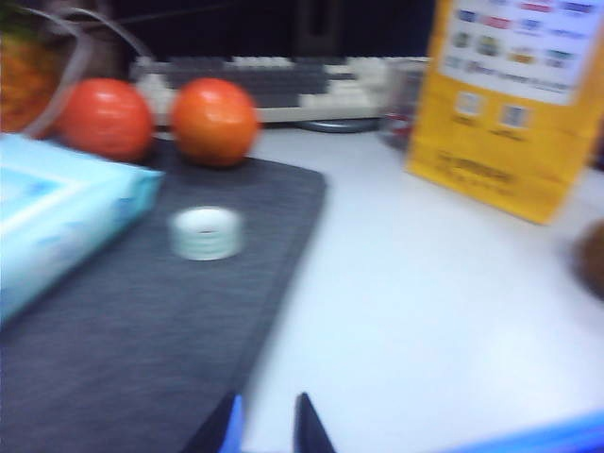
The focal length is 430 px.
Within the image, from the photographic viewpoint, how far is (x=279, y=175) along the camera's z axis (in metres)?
0.405

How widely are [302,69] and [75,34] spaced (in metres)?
0.276

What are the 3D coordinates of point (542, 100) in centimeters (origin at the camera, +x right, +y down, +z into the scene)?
(19.4, -10.6, 36.0)

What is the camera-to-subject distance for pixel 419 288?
0.327m

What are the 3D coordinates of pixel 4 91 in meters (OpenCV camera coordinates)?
(-0.272, -0.122, 0.381)

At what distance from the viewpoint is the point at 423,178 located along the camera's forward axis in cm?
47.5

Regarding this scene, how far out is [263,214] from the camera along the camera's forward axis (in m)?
0.350

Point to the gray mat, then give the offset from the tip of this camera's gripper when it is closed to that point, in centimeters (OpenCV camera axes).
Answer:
[142, 320], offset (-8.8, 1.6, 15.4)

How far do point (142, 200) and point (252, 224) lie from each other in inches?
3.43

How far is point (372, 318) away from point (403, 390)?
0.185ft

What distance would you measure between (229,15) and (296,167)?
31.7 centimetres

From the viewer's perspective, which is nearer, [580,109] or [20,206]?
[20,206]

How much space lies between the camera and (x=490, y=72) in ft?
1.226

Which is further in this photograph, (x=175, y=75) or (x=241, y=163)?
(x=175, y=75)

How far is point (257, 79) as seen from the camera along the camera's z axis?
56.5 centimetres

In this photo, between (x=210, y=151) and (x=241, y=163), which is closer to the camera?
(x=210, y=151)

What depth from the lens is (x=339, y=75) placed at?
1.982 ft

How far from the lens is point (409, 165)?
0.481 metres
